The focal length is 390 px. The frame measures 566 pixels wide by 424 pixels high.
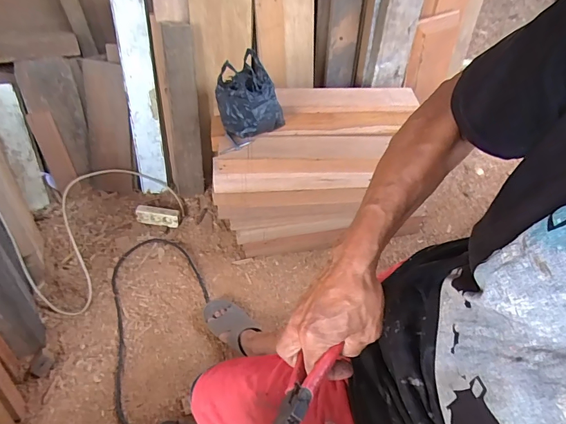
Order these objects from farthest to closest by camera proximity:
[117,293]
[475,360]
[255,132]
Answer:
1. [117,293]
2. [255,132]
3. [475,360]

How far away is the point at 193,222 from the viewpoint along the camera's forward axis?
141.3 cm

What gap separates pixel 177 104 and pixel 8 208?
613 millimetres

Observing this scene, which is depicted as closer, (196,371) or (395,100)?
(196,371)

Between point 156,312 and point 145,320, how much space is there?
0.039m

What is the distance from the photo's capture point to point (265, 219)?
121.3 cm

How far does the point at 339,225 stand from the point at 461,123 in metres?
0.939

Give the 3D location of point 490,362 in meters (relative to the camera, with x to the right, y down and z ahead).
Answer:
(0.170, 0.123, 0.321)

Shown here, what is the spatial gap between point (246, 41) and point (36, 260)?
0.999 metres

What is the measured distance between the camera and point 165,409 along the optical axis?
107.9 centimetres

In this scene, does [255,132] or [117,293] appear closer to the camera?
[255,132]

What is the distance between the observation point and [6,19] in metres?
1.147

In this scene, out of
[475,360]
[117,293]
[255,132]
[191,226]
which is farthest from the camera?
[191,226]

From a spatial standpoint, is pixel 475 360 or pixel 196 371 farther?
pixel 196 371

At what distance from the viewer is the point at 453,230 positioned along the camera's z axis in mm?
1502

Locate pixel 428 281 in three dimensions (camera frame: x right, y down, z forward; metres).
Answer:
(0.178, 0.085, 0.476)

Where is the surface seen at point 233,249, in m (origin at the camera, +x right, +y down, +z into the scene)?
(-0.177, 0.133, 1.359)

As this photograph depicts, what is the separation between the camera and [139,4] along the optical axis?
3.655 feet

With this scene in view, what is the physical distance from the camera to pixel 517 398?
0.293 m

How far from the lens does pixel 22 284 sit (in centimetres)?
109.4

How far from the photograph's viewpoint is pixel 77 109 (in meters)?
1.336

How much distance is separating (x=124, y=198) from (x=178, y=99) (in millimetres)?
459

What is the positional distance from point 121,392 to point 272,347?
448 mm
